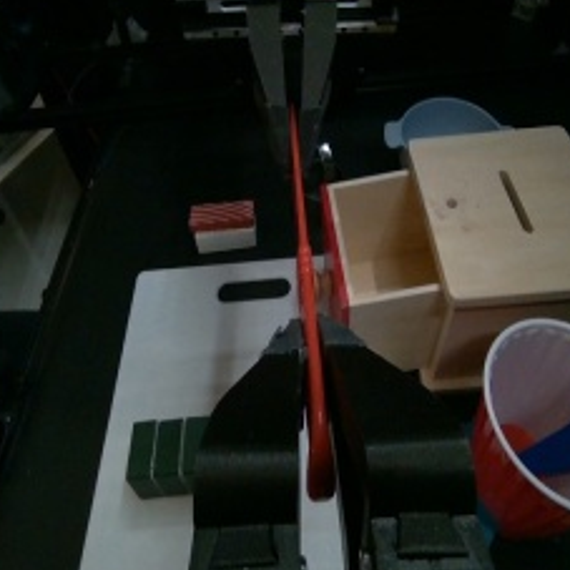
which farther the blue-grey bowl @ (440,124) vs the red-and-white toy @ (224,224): blue-grey bowl
